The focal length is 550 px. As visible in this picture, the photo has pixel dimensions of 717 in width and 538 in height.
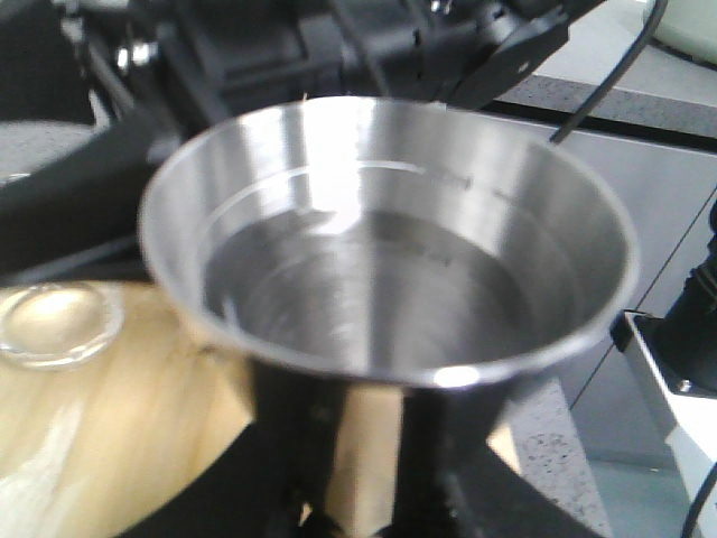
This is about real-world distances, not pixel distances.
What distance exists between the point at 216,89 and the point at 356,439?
129mm

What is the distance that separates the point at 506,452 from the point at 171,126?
0.562ft

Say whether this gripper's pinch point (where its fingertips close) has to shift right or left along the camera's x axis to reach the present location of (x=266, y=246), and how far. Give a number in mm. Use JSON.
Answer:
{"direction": "left", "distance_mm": 18}

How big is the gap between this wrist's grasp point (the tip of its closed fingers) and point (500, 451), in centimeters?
12.3

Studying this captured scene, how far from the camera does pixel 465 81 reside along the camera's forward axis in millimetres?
238

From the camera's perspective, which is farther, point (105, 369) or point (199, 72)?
point (105, 369)

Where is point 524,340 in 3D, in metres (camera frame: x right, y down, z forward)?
(0.031, 0.017, 0.102)

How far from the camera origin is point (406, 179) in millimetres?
111

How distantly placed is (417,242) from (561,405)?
0.189 meters

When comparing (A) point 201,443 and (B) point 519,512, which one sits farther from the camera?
(A) point 201,443

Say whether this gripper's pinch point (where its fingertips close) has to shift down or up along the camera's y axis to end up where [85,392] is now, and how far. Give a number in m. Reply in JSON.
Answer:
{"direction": "down", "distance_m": 0.021}

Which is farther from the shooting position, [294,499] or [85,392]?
[85,392]

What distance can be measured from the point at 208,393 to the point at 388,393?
178 mm

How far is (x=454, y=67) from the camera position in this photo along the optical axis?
9.00 inches

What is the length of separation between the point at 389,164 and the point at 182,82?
2.93 inches

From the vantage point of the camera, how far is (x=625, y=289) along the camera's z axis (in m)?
0.071

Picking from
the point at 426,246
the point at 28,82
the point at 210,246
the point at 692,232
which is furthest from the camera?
the point at 692,232

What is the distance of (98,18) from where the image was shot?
19.3 cm

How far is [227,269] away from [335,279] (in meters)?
0.026

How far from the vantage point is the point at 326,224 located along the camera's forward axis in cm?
11.3

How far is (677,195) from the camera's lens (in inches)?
31.08

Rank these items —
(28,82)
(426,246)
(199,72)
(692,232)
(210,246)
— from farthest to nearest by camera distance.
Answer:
(692,232)
(28,82)
(199,72)
(426,246)
(210,246)

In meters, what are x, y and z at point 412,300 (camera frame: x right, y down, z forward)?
(0.011, 0.011, 0.116)

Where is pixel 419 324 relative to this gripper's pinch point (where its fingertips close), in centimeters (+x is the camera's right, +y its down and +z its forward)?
(1.3, -1.7, -0.1)

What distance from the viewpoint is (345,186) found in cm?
11.0

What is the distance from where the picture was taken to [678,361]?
0.443 meters

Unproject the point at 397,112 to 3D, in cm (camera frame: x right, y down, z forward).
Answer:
(0.7, -2.5, 10.4)
